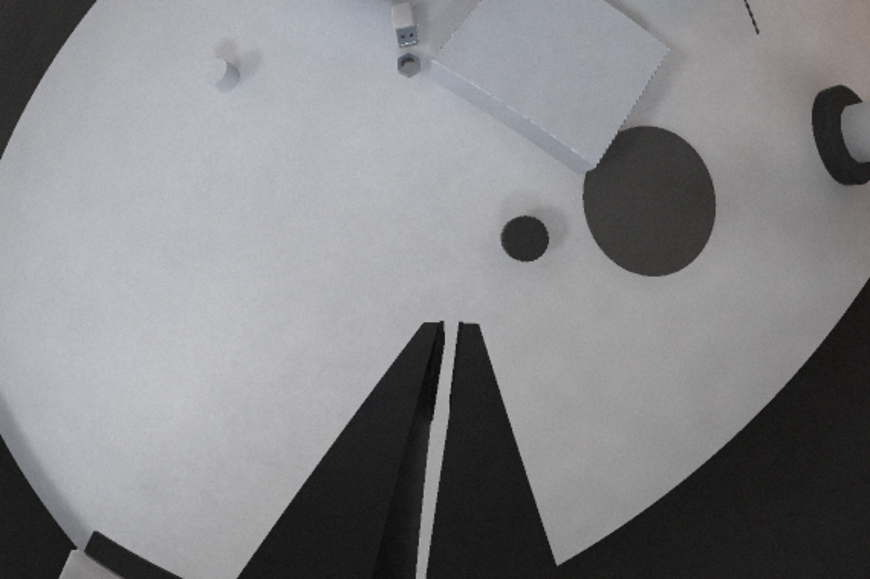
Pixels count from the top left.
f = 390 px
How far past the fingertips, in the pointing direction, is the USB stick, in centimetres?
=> approximately 16.6cm
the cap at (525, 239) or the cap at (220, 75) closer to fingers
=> the cap at (525, 239)
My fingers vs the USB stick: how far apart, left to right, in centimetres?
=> left: 4.2cm
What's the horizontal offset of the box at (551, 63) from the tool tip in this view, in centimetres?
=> right: 4.1cm
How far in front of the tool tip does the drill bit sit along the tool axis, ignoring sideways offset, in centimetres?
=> approximately 22.3cm
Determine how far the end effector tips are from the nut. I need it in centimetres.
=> approximately 17.4cm
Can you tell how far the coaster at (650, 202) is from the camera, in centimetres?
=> approximately 22.8cm
